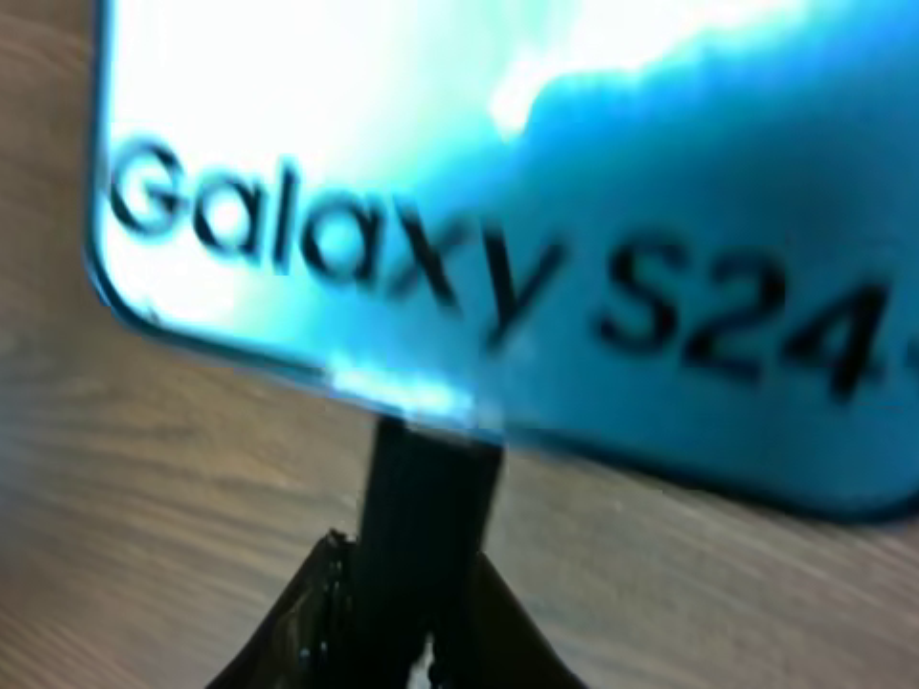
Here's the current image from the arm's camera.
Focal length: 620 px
vertical offset, wrist-cam image, gripper line to the phone
Use meters.
0.059 up
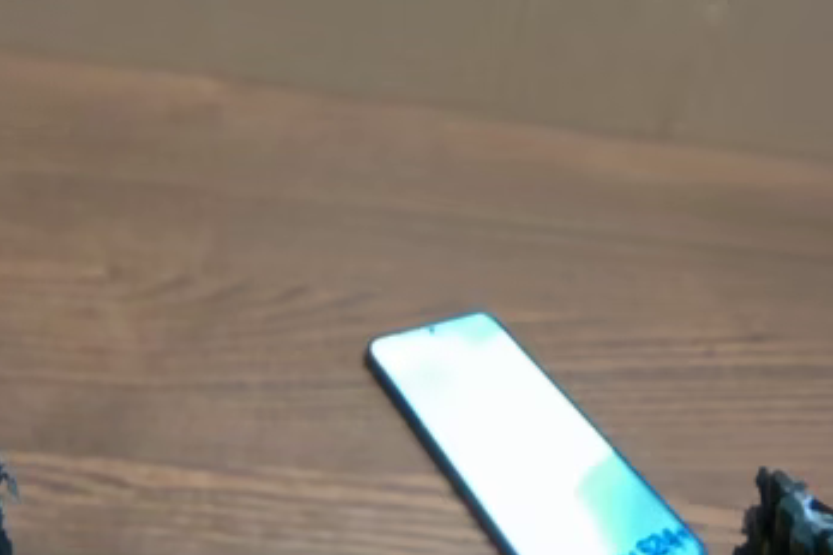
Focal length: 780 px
vertical offset, wrist-cam image, gripper line to the phone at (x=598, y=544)
Use meters.
0.164 down
